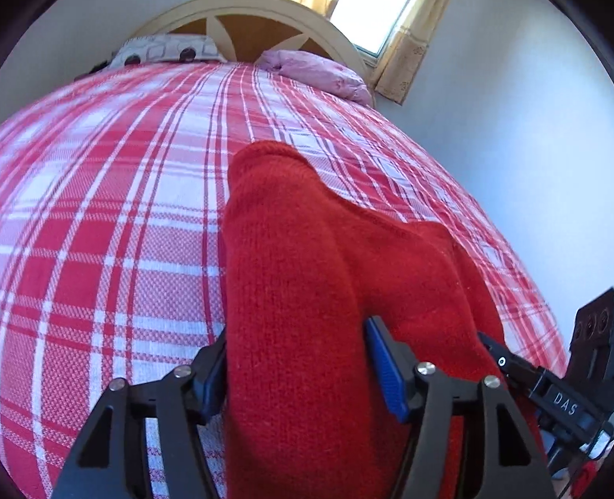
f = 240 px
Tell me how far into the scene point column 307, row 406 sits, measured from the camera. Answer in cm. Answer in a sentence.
Point column 307, row 406 lies at roughly 6.7 cm from the camera.

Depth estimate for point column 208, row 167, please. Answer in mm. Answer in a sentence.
The camera sees point column 208, row 167 at a depth of 195 mm.

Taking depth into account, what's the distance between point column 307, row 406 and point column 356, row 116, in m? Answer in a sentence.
A straight line from point column 307, row 406 to point column 356, row 116 would be 0.738 m long.

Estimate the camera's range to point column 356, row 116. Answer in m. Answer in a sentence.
From where the picture was taken, point column 356, row 116 is about 0.635 m away.

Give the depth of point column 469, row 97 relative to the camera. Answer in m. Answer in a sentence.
The depth of point column 469, row 97 is 1.108 m.

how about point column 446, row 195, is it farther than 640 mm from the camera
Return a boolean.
False

